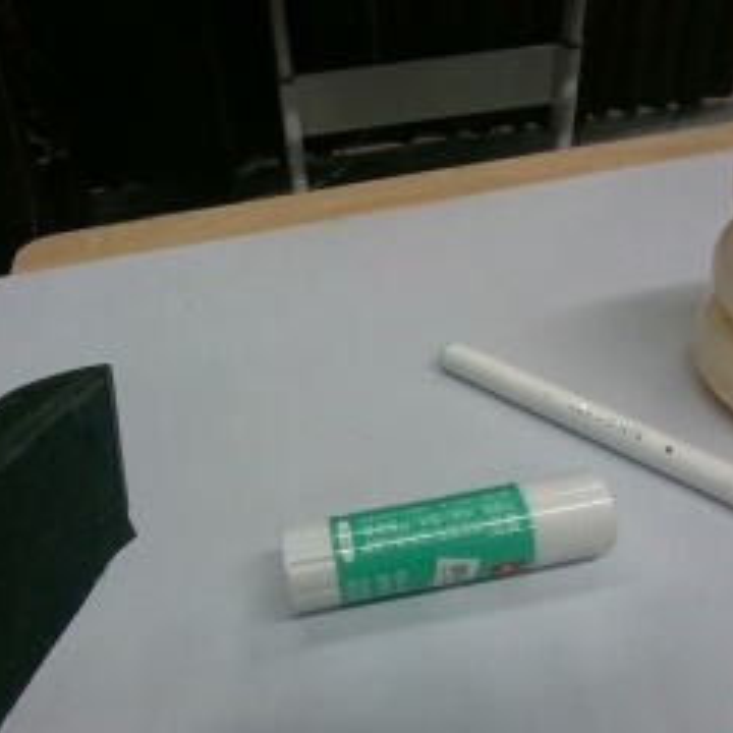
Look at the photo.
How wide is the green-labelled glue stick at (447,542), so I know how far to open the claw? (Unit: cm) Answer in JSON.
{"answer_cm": 2.5}
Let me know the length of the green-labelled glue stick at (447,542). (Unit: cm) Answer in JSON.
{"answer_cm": 9.6}
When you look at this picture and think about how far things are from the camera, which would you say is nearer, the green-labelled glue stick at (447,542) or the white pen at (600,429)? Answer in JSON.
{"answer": "green-labelled glue stick"}
